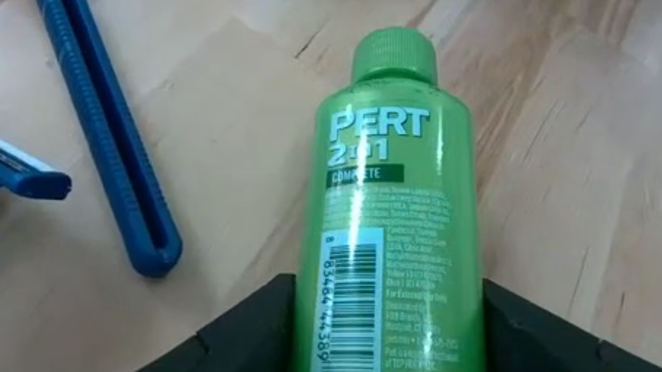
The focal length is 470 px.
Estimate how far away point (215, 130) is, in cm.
11.0
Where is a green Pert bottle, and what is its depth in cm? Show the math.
Pixel: (388, 237)
Opposite edges: (304, 232), (476, 249)
Apparent span = √((476 − 304)² + (249 − 232)²) = 173 px
Real span ≈ 3.4 cm
Distance = focal length × real span / apparent span = 470 × 3.4 / 173 = 9.2 cm
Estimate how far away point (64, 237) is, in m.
0.091
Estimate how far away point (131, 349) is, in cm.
8.7
